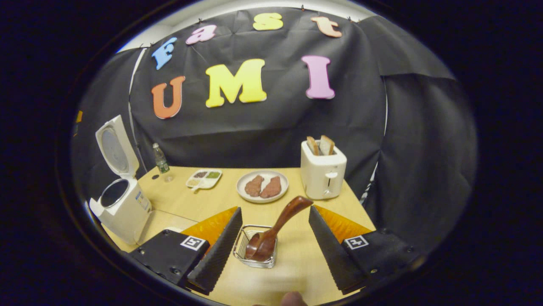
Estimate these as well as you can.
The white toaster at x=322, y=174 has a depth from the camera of 378 millimeters.
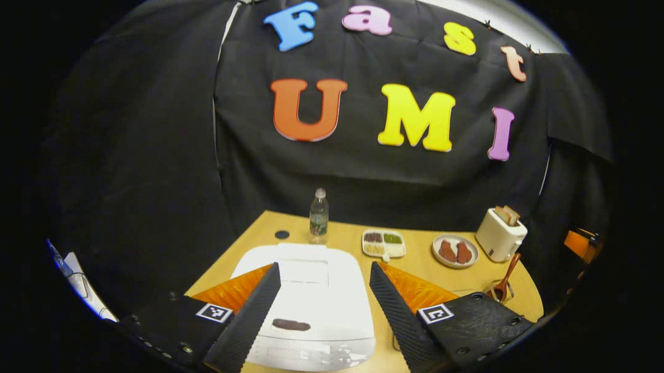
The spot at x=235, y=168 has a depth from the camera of 820 millimeters.
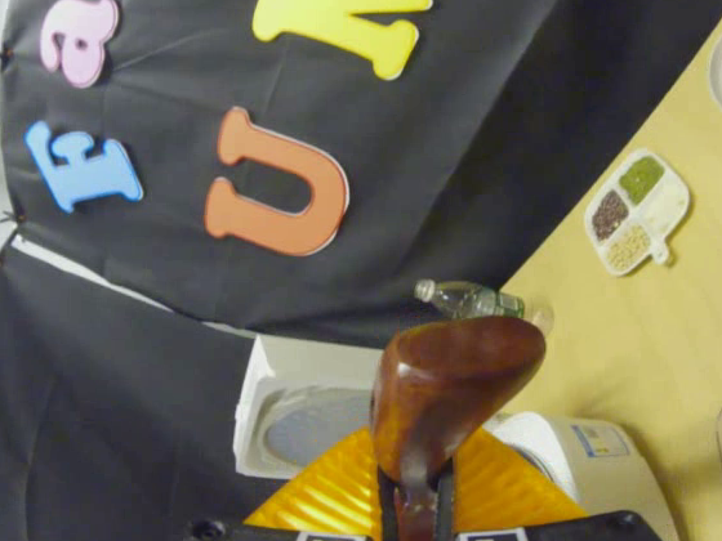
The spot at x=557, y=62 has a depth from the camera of 526 millimeters.
